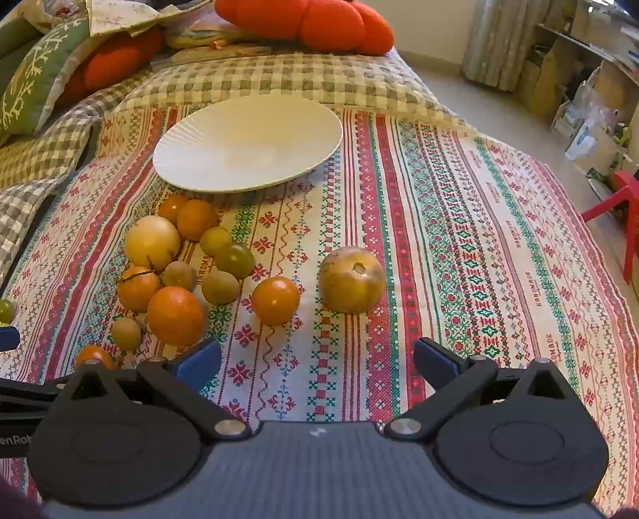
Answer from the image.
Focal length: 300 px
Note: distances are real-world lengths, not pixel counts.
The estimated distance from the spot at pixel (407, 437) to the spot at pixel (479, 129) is 168.8 centimetres.
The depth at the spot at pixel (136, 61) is 43.2 centimetres.
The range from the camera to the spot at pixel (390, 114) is 38.0 centimetres.
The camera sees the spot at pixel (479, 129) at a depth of 127.9 centimetres.
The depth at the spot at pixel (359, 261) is 21.0 centimetres.
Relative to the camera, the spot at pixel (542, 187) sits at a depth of 34.2 centimetres.
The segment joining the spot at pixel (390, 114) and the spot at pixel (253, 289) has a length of 32.6 centimetres.
